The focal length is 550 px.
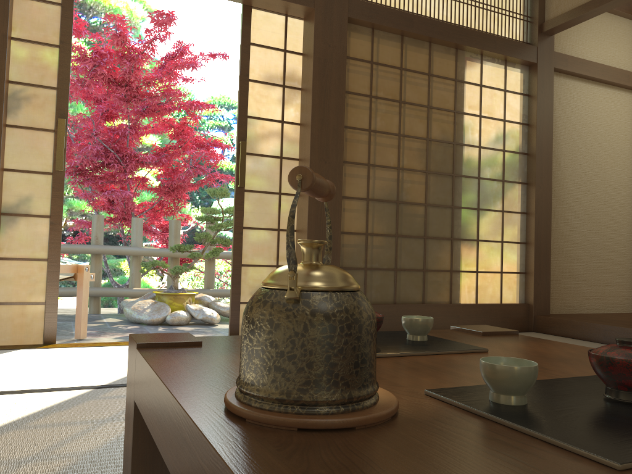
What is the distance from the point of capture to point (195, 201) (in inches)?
383

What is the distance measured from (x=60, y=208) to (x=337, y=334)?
2.99 meters

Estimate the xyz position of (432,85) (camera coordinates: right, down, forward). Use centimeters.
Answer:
(90, -117, 421)

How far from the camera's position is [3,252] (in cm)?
307

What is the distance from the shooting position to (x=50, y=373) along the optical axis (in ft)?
7.67

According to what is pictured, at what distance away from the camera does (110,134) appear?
6510mm

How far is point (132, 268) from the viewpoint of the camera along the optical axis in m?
5.81

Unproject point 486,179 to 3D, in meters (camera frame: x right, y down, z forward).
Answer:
(1.37, -0.46, 4.40)

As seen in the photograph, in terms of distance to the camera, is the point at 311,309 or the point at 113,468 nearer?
the point at 311,309

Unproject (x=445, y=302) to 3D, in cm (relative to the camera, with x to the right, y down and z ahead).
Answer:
(99, 51, 421)

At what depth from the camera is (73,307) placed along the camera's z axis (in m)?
8.82

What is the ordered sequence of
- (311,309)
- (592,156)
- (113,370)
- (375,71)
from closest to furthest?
(311,309)
(113,370)
(375,71)
(592,156)

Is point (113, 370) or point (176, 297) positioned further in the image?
point (176, 297)

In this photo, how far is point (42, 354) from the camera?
9.06 ft

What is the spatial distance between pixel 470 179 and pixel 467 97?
654 mm

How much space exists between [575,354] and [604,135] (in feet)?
14.8

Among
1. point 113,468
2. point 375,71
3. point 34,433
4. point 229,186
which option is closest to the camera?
point 113,468

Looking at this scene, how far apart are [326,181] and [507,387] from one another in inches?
13.8

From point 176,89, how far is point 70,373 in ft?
14.5

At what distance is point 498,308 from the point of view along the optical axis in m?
4.37

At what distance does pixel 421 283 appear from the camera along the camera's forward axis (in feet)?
13.5

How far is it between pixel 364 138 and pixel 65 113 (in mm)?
1962

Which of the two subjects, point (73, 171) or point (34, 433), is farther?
point (73, 171)
